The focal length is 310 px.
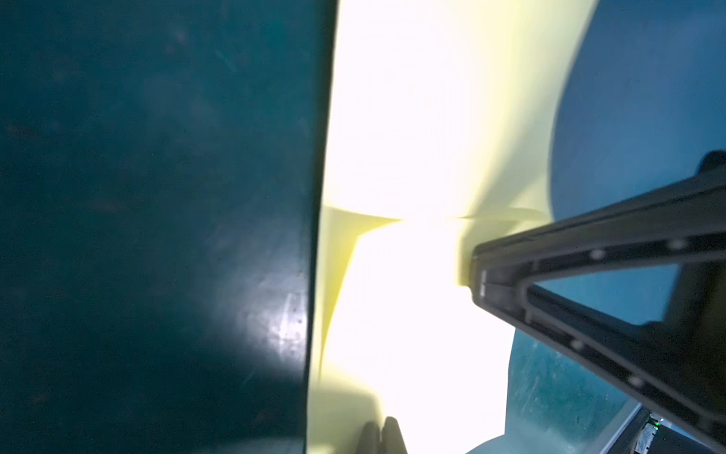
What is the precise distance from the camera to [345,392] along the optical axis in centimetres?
8.5

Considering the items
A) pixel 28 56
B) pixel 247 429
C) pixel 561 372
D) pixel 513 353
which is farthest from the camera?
pixel 561 372

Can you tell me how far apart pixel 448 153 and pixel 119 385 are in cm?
8.6

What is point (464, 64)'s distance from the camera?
0.08 meters

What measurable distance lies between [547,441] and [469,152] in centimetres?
18.4

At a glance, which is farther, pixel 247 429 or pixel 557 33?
pixel 557 33

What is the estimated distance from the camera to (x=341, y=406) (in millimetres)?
86

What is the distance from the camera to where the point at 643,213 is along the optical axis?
0.07 meters

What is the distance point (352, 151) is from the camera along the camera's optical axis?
7.2cm

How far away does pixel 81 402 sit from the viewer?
0.06m

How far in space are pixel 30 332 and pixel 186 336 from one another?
2.1 centimetres

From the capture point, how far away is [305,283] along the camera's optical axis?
7.4 centimetres

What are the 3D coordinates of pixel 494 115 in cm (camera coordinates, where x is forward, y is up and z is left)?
(9.2, 3.1, -4.0)

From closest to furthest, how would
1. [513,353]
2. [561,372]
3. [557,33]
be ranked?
1. [557,33]
2. [513,353]
3. [561,372]

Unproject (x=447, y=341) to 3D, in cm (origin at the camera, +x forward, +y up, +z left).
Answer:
(10.7, -3.8, -3.0)

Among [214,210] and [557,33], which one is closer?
[214,210]

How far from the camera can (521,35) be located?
9.1cm

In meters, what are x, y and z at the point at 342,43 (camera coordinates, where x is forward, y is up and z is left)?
(0.067, 0.036, 0.004)

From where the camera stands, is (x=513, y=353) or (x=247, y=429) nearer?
(x=247, y=429)

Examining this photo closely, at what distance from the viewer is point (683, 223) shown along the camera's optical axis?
0.06m

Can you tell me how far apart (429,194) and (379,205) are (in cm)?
1.7
